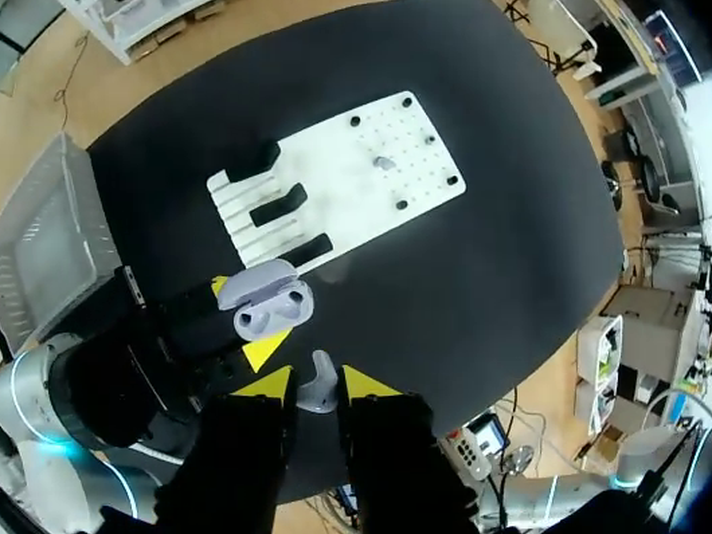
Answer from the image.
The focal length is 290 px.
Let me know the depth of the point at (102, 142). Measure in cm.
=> Depth: 27.5 cm.
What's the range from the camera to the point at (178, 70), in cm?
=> About 94.5 cm from the camera.
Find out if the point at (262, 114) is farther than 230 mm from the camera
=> yes
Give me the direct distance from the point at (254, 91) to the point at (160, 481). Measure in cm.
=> Around 65.3 cm.
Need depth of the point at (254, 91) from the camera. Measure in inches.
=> The camera is 12.1 in from the point at (254, 91).
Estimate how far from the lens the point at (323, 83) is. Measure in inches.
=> Depth: 12.6 in.
